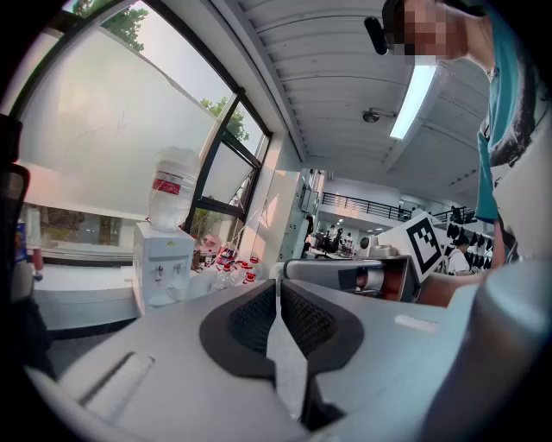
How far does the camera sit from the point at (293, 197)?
174.4 cm.
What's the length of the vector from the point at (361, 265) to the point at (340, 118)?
234.5 cm.
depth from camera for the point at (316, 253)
389.6 cm.
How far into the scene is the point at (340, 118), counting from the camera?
159.5 cm.
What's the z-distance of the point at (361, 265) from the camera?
11.5 cm.
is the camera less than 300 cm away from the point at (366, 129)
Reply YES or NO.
YES.
